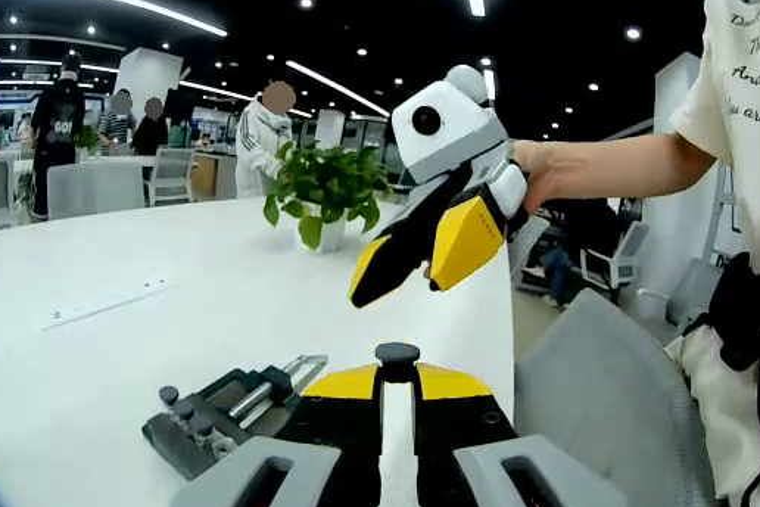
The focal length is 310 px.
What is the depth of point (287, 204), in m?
0.76
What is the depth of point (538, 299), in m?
2.75
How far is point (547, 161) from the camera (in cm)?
24.3
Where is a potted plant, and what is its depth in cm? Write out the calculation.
Location: (326, 187)
Edge pixels: (322, 251), (330, 150)
Apparent span = sqrt((330 - 322)^2 + (251 - 150)^2) = 101 px
Physical span ≈ 26.2 cm
Distance = focal length * physical span / apparent span = 310 * 26.2 / 101 = 80.4 cm
